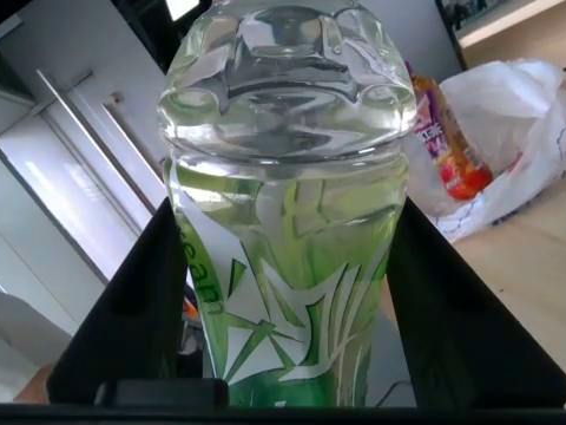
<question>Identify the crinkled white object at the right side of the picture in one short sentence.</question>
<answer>It is a white plastic bag.</answer>
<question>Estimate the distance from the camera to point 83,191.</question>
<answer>2.73 metres</answer>
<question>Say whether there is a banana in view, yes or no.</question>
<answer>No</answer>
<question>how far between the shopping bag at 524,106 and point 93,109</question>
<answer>2.76 metres</answer>
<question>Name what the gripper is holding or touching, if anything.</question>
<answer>A clear plastic bottle with a green label</answer>
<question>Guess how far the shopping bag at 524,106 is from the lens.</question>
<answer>0.59 metres</answer>
